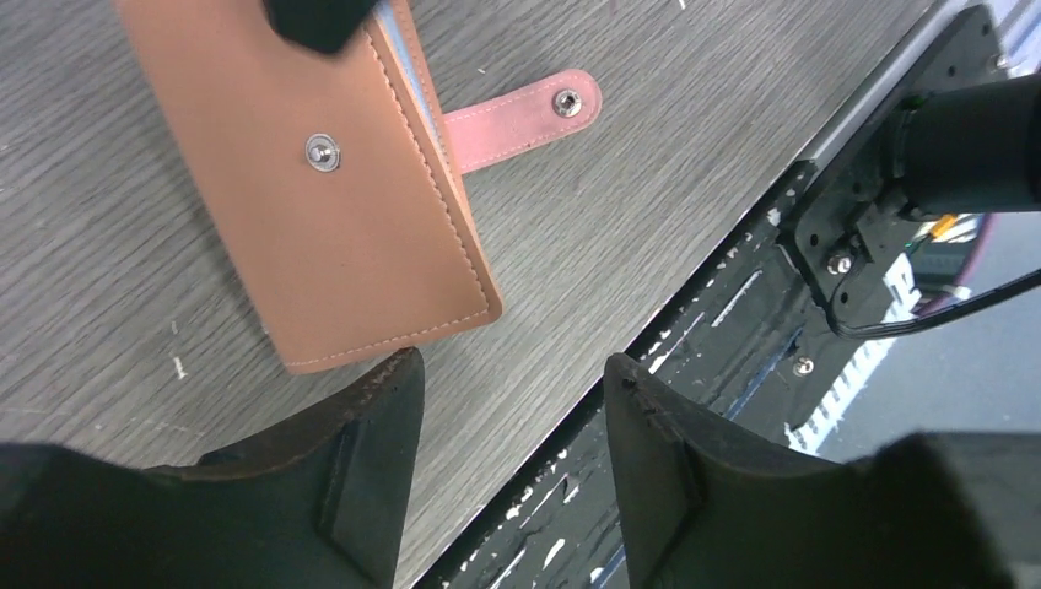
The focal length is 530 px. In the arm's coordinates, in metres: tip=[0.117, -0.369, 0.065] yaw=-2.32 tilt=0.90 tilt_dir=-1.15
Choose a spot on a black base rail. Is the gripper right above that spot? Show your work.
Black base rail: at (737, 282)
Where the gripper would land: (453, 338)
Offset right in the image ≈ 0.142 m
Offset up in the image ≈ 0.017 m
Image right, in the arm's axes = (cos(yaw), sin(yaw)) = (cos(-2.32), sin(-2.32)) = (-0.681, -0.732)
Image up, in the arm's axes = (-sin(yaw), cos(yaw)) = (0.732, -0.681)
Move = offset right * image right + offset up * image up = 0.142 * (-0.681, -0.732) + 0.017 * (0.732, -0.681) = (-0.084, -0.116) m
Target = tip + move = (0.117, -0.369) + (-0.084, -0.116) = (0.033, -0.485) m
Distance to move = sqrt((-0.084)^2 + (-0.116)^2) = 0.143 m
Lined up (within 0.02 m)? 0.143 >= 0.02, so no
